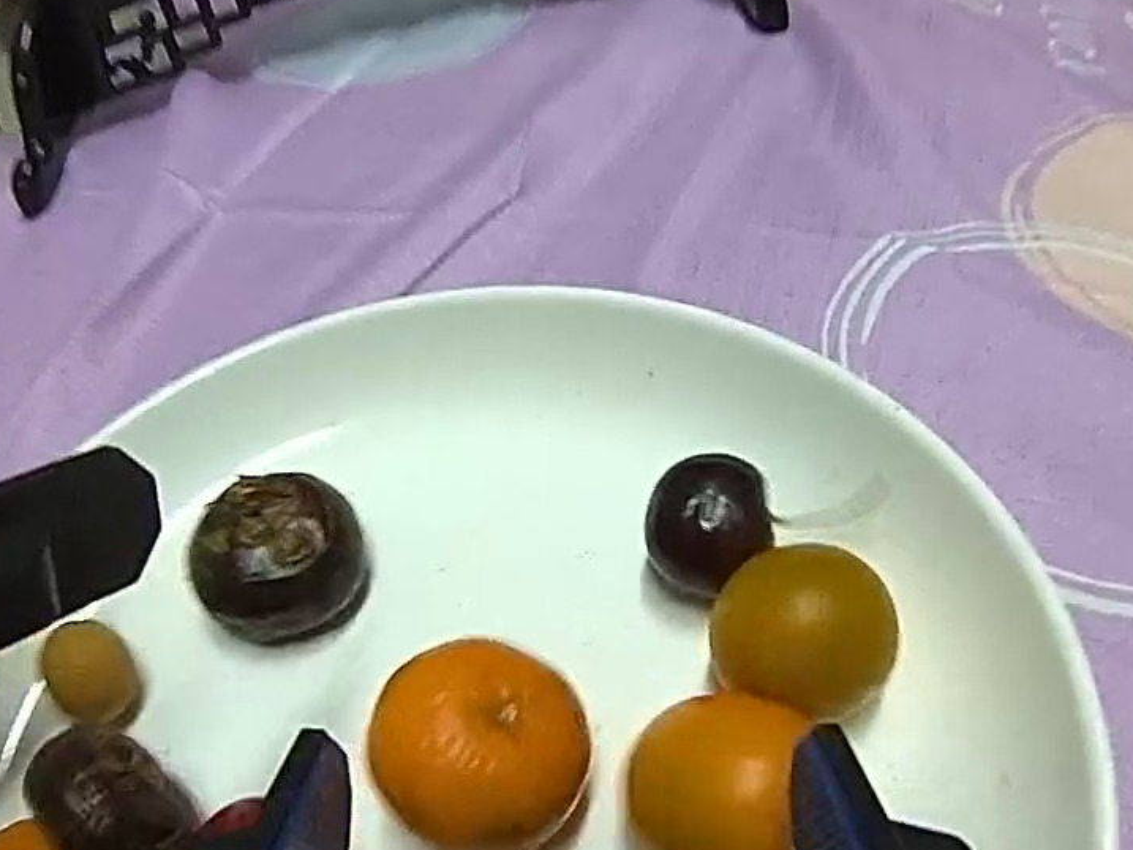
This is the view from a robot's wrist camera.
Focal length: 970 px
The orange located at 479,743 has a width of 3.9cm.
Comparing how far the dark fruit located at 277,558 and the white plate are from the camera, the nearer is the dark fruit.
